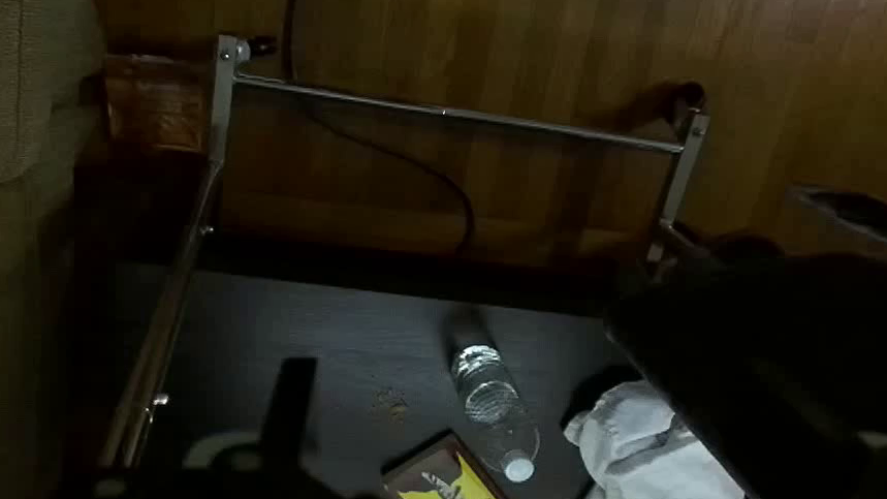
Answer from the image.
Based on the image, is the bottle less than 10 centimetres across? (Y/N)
Y
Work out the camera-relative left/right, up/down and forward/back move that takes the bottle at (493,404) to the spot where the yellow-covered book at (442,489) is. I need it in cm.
4.2 left, then 12.2 down, then 13.3 forward
